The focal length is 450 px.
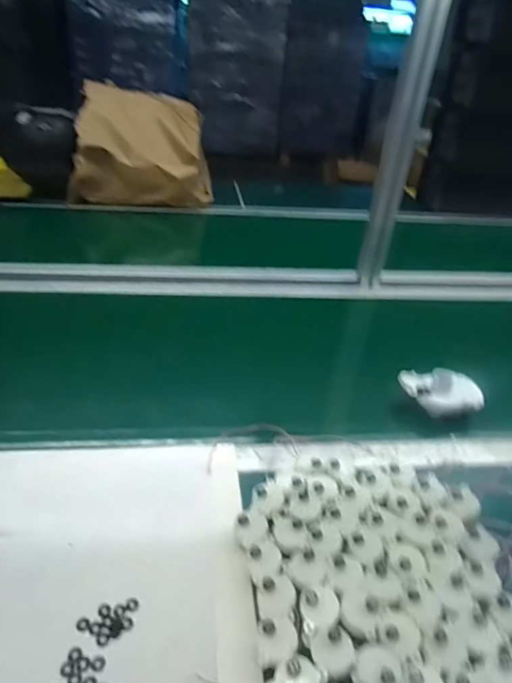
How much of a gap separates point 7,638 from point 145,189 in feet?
3.520

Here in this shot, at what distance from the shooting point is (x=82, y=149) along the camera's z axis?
1132mm

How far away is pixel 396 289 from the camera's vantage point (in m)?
0.936

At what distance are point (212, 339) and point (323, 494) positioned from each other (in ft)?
1.542

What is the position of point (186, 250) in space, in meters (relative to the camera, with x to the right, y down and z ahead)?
(-0.211, -0.274, 1.362)

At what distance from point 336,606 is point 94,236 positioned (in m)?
1.156

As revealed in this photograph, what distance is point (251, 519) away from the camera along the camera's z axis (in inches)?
17.08

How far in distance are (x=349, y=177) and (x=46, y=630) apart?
104.85 inches

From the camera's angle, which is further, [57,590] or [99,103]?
[99,103]

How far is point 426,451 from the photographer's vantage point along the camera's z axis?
55.8 cm

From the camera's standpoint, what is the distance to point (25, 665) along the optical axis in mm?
336

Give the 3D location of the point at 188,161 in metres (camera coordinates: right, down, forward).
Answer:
(-0.181, -0.483, 1.210)

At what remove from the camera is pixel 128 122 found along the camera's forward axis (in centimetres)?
120.1

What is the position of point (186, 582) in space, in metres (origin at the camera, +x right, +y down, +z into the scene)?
(-0.062, 0.214, 0.396)

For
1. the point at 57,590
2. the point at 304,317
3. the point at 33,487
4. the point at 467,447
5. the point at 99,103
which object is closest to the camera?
the point at 57,590

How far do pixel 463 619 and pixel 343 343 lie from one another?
635 millimetres

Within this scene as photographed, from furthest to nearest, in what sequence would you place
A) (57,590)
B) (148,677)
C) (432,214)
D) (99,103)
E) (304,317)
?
(432,214) > (99,103) > (304,317) > (57,590) > (148,677)

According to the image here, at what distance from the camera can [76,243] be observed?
1.277m

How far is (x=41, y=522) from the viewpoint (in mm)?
432

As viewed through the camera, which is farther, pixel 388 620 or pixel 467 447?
pixel 467 447

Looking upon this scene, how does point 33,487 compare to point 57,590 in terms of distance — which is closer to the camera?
point 57,590

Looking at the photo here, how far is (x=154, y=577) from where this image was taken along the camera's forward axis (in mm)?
399

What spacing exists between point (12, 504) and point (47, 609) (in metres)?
0.120
